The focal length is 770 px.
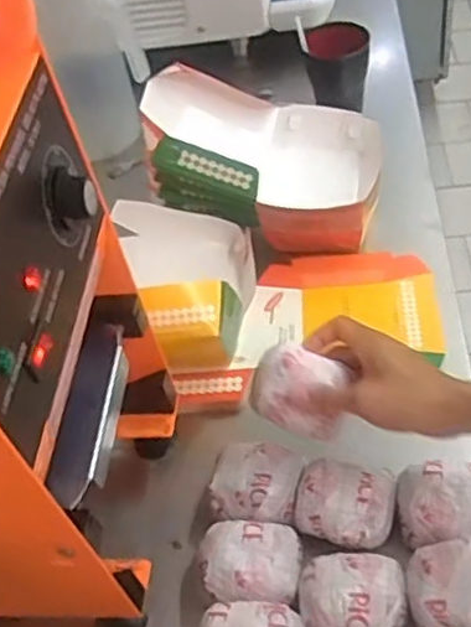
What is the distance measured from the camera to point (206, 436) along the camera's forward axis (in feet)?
2.372

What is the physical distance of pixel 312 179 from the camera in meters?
0.868

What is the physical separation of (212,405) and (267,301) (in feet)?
0.429

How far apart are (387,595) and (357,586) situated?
0.023m

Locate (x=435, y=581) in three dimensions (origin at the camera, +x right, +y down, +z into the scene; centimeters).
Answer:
(14.4, 19.3, 52.5)

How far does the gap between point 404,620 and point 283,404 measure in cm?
18.6

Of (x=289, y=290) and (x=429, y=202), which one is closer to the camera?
(x=289, y=290)

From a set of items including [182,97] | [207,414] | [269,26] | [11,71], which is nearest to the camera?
[11,71]

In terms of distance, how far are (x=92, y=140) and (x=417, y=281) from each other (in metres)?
0.563

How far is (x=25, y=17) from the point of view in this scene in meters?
0.265

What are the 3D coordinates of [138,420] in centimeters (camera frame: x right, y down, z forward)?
(-8.3, 9.3, 66.5)

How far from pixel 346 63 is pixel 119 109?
1.084 feet

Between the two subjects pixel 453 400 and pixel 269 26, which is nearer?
pixel 453 400

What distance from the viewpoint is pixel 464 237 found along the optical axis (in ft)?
6.730

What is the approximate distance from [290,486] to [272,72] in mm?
739

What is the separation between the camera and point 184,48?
3.723 ft

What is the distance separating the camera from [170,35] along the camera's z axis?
1.113 m

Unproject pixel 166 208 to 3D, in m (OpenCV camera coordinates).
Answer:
(-0.068, -0.104, 0.817)

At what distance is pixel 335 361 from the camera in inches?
23.75

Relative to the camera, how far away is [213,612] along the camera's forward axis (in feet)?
1.791

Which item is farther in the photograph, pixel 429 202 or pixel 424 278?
pixel 429 202

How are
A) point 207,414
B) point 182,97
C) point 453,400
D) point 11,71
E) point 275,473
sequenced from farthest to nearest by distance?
point 182,97
point 207,414
point 275,473
point 453,400
point 11,71

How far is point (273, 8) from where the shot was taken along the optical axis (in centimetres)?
108.7
